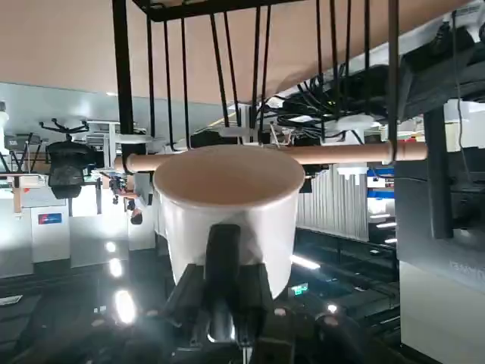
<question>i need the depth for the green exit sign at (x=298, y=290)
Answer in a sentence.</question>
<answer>It's 4308 millimeters away.</answer>
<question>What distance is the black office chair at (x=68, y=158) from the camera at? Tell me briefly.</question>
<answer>Close to 4670 millimeters.</answer>
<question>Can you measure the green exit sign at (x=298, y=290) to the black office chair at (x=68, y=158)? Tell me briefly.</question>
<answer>Approximately 4132 millimeters.</answer>
